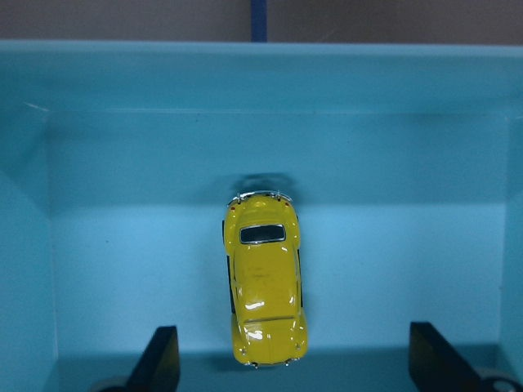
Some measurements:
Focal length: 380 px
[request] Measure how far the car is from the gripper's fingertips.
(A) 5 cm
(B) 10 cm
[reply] (A) 5 cm
